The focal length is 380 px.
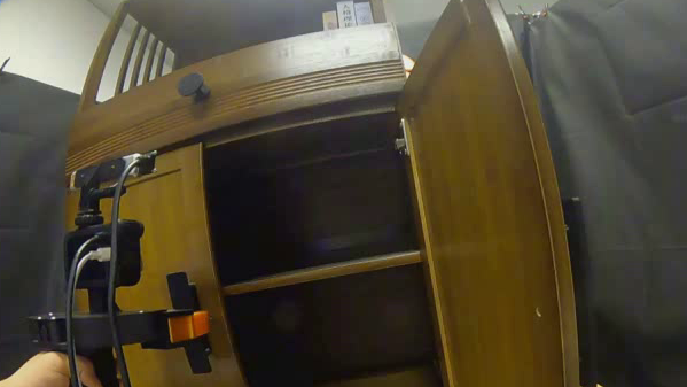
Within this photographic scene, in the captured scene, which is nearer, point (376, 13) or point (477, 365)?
point (477, 365)

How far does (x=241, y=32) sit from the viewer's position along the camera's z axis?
0.924 metres

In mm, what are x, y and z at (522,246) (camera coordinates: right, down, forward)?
(97, 30, 183)

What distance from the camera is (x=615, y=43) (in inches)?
28.73

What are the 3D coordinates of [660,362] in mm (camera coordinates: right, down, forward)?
(683, 382, 499)

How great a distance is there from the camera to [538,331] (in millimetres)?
168

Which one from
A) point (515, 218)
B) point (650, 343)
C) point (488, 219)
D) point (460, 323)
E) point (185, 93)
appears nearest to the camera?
point (515, 218)

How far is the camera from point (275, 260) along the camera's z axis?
2.566 ft

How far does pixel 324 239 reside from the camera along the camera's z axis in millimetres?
784

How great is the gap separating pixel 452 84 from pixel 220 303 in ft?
1.281

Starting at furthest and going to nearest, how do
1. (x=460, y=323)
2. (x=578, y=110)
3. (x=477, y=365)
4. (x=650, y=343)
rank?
(x=578, y=110)
(x=650, y=343)
(x=460, y=323)
(x=477, y=365)

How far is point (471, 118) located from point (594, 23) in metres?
1.000

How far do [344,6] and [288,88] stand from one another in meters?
0.491

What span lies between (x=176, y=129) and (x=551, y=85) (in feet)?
3.580

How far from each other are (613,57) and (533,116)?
0.917 meters

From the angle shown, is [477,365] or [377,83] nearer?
[477,365]

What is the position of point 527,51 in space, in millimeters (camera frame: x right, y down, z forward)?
(634, -658, 1193)

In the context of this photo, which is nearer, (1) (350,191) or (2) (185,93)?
(2) (185,93)

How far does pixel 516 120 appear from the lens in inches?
6.92

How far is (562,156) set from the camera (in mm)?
963

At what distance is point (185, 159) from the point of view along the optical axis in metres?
0.485

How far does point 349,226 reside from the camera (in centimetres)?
78.4

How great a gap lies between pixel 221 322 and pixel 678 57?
1.038 m
